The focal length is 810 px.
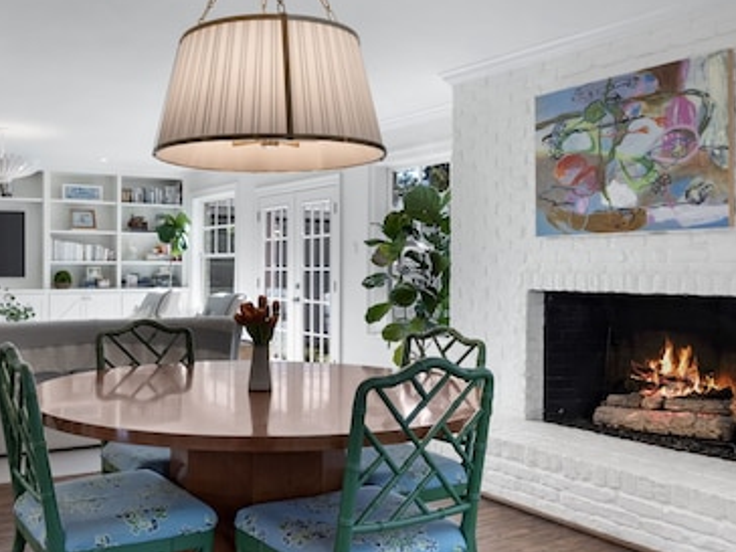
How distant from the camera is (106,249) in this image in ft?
31.0

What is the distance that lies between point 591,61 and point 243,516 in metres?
3.07

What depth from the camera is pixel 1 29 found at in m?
3.81

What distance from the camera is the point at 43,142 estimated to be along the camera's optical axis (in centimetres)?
727

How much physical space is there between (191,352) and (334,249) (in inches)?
143

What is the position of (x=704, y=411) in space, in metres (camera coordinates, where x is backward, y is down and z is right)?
(-3.99, 0.63, 1.55)

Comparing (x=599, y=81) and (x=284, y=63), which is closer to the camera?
(x=284, y=63)

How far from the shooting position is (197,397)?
243 centimetres

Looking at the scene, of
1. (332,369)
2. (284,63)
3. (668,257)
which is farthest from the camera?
(668,257)

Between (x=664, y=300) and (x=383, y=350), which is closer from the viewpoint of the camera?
(x=664, y=300)

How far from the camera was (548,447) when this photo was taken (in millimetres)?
3887

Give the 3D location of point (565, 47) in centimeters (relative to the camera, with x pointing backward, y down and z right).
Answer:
(-430, -117, 100)

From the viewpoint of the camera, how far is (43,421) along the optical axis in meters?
2.01

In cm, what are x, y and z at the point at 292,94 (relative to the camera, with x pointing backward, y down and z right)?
(-214, -48, -20)

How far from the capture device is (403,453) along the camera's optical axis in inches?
110

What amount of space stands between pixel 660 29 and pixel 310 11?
1.63m

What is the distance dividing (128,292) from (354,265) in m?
3.84

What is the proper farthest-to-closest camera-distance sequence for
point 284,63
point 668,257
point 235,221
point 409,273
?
point 235,221
point 409,273
point 668,257
point 284,63

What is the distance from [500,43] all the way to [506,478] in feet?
7.24

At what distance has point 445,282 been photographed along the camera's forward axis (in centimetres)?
549

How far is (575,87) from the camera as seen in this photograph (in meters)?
4.30

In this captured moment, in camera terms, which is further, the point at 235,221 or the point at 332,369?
the point at 235,221

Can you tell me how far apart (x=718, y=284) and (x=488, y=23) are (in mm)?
1583
